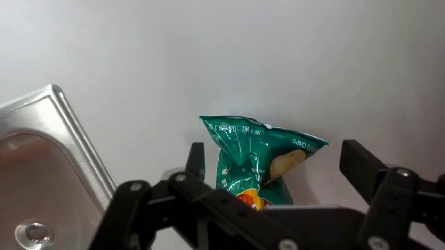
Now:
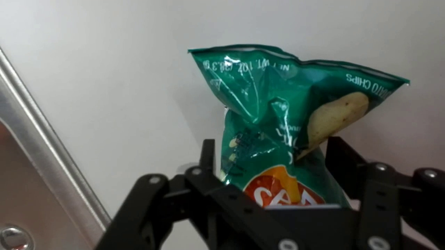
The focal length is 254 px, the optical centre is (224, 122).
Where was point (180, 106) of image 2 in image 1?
[188, 142]
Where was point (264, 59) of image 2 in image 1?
[246, 126]
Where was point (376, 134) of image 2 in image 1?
[320, 164]
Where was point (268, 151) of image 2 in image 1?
[246, 179]
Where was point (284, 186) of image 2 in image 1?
[255, 201]
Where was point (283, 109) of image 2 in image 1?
[255, 160]
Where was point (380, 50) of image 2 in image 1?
[322, 111]
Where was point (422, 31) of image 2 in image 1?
[349, 100]
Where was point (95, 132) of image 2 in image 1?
[127, 158]
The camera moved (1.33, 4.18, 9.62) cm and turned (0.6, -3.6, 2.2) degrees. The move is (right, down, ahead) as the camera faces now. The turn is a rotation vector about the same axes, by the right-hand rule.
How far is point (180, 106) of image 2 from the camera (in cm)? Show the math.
Match in image 1: (188, 142)
Lens distortion: small
Without the rotation = (188, 142) rotated by (-0.6, 3.6, -2.2) degrees = (205, 146)
Parallax in y = 146 - 106 = 40 px
Pixels from centre = 146 - 122 = 24 px
Depth = (focal length * move down - pixels from centre * move ahead) / parallax = (254 * 4.18 - 24 * 9.62) / 40 = (1061.72 - 230.88) / 40 = 830.84 / 40 = 20.8 cm
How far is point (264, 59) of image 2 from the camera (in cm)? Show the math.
Match in image 1: (246, 126)
Lens distortion: small
Without the rotation = (246, 126) rotated by (-0.6, 3.6, -2.2) degrees = (262, 128)
Parallax in y = 128 - 59 = 69 px
Pixels from centre = 128 - 122 = 6 px
Depth = (focal length * move down - pixels from centre * move ahead) / parallax = (254 * 4.18 - 6 * 9.62) / 69 = (1061.72 - 57.72) / 69 = 1004 / 69 = 14.6 cm
